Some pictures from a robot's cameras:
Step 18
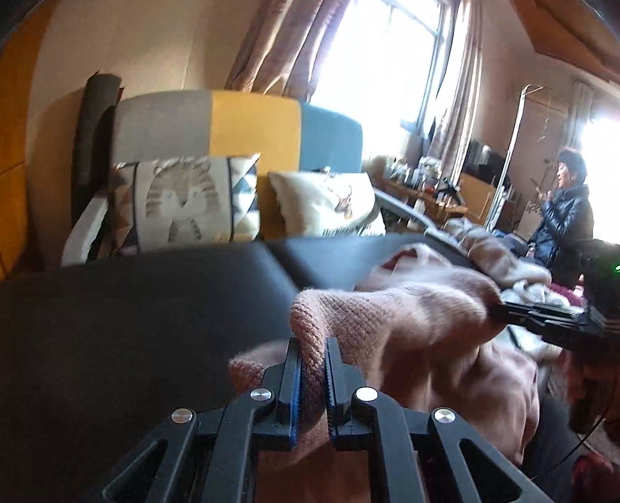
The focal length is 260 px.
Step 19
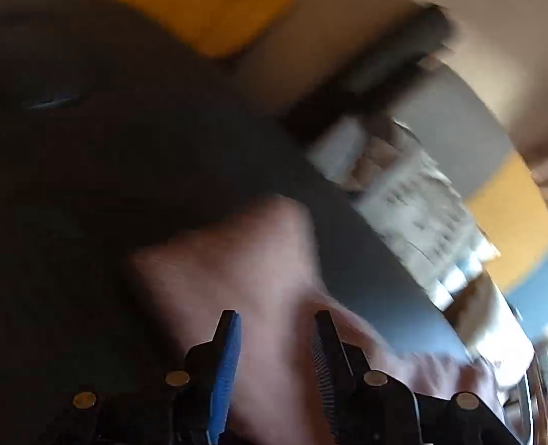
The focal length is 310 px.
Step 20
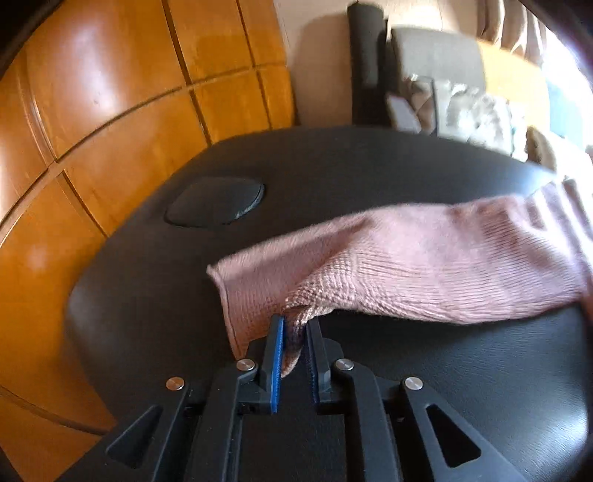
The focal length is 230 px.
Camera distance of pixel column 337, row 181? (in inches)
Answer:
9.9 inches
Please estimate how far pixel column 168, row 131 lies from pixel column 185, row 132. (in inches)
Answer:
2.2 inches
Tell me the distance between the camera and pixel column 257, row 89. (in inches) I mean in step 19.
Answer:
47.5 inches
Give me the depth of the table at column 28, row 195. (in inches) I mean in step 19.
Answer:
6.0 inches
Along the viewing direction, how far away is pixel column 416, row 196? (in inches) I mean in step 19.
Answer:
30.0 inches
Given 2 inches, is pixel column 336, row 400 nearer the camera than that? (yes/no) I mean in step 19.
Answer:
no
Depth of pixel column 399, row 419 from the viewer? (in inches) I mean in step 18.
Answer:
2.3 inches
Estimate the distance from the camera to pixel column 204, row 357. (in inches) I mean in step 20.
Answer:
5.5 inches
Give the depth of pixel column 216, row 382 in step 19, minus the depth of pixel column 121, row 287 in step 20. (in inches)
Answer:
-4.8 inches
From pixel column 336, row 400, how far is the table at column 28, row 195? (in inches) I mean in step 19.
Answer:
7.9 inches
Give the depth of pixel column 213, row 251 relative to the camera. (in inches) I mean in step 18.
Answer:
17.3 inches
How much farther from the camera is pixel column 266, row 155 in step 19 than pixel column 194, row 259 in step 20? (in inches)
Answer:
4.7 inches
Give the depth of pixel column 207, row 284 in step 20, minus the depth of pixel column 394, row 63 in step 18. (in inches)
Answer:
-48.3 inches
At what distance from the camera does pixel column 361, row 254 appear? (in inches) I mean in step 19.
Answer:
12.9 inches
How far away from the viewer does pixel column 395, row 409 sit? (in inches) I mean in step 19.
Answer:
2.4 inches
